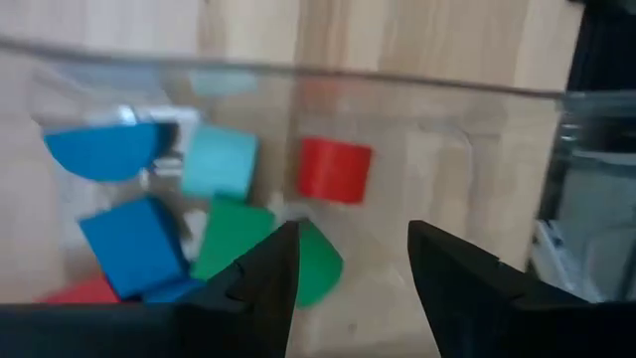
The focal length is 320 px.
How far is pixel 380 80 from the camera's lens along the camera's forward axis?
7.07 inches

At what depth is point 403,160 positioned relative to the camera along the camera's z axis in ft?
0.630

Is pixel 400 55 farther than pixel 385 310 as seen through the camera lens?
No

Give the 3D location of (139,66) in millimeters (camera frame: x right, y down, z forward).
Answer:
(-84, -54, 148)

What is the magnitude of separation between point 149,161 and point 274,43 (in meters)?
0.083

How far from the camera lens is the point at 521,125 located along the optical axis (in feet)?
0.693

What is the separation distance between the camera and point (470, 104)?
198mm

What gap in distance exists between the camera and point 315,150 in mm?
156

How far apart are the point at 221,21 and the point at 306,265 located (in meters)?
0.126

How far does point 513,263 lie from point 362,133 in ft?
0.495

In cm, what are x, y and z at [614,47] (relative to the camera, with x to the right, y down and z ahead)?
(19.8, -9.1, 21.5)

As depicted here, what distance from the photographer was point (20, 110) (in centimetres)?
13.9

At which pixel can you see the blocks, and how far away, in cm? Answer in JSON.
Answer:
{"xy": [225, 203], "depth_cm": 14.5}

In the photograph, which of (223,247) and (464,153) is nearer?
(223,247)

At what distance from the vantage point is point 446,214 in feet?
0.680

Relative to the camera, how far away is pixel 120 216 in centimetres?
13.2

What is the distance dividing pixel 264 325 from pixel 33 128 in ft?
0.481

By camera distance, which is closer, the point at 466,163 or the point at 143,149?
the point at 143,149
